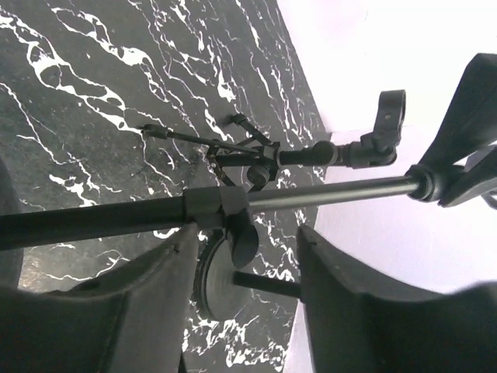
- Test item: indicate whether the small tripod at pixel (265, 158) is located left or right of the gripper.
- right
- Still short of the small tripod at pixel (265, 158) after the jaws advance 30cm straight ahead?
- no
